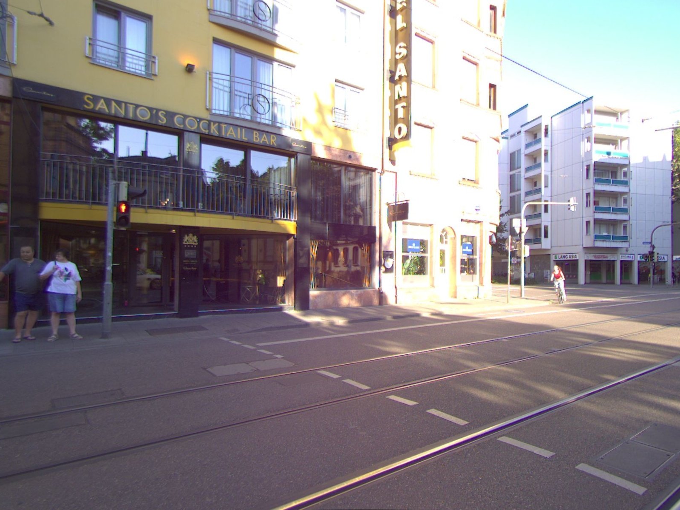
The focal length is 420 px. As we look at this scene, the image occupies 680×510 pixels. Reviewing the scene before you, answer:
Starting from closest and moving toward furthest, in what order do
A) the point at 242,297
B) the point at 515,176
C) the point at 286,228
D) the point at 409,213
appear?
the point at 286,228, the point at 242,297, the point at 409,213, the point at 515,176

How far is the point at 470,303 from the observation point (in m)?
15.3

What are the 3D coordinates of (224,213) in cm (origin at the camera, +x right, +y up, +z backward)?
(-318, 109, -1181)

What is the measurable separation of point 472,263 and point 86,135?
15.8 m

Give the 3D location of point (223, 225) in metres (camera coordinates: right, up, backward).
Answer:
(-3.33, 0.81, -12.31)

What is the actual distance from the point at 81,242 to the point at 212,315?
13877 mm

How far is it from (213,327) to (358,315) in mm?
3986

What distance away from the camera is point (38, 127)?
10296 millimetres

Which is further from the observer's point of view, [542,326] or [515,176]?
[515,176]

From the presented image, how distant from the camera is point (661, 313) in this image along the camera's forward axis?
12704 millimetres

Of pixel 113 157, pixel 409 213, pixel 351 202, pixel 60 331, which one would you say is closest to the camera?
pixel 60 331

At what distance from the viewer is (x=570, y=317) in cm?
1173

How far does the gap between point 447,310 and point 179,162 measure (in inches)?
362

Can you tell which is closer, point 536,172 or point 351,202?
point 351,202

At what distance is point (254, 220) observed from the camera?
489 inches

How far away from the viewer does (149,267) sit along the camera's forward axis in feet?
59.3

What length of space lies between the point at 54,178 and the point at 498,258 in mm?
54038

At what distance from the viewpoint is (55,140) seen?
1054cm

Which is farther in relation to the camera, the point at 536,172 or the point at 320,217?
the point at 536,172

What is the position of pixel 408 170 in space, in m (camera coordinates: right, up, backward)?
(2.76, 3.24, -16.64)

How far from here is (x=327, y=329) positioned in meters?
9.96

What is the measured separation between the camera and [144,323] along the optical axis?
10466 millimetres

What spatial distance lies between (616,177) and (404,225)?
36.1 metres
